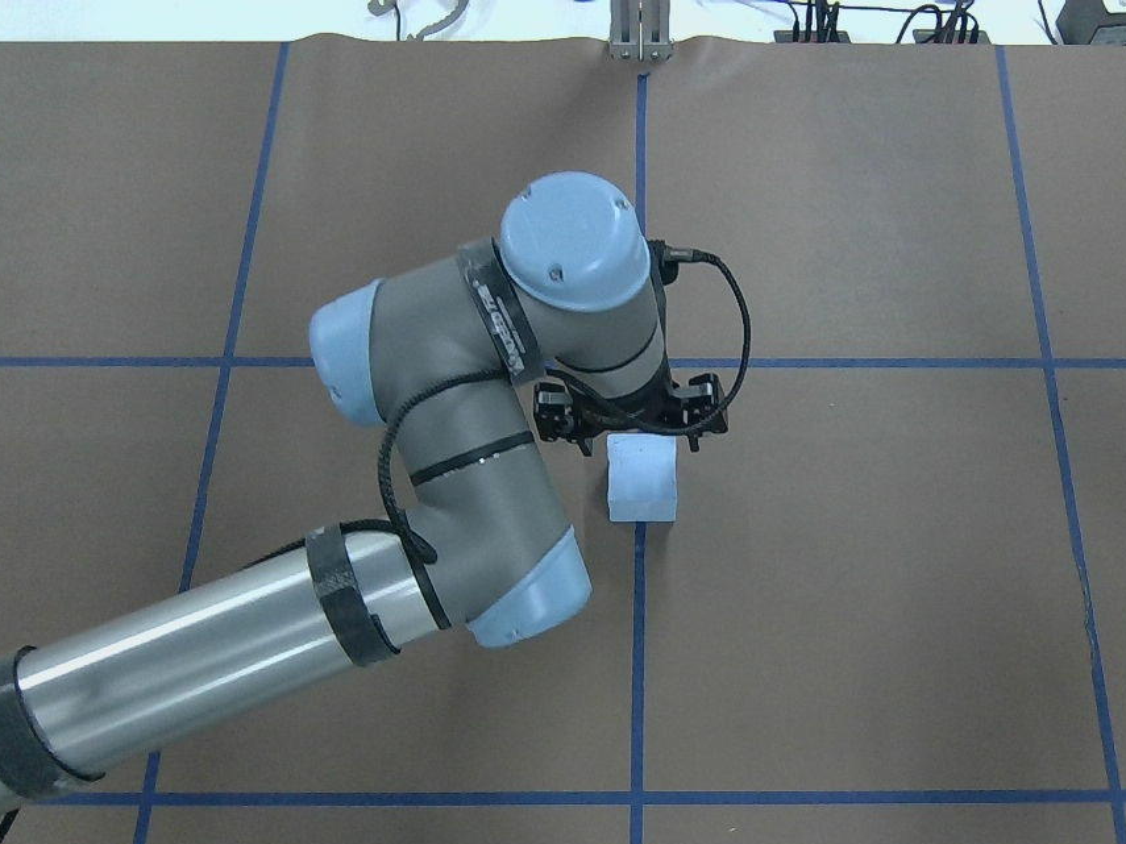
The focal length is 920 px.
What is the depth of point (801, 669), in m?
0.798
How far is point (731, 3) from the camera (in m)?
1.206
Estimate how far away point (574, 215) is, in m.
0.488
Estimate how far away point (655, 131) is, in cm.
100.1
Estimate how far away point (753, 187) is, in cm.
97.5
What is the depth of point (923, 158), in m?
0.986
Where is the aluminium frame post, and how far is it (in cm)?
(639, 29), 99.2 cm
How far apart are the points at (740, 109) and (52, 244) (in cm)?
73.1
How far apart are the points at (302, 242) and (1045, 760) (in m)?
0.854
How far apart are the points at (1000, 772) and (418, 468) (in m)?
0.548
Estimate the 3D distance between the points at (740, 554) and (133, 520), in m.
0.549
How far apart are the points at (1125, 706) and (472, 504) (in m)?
0.603
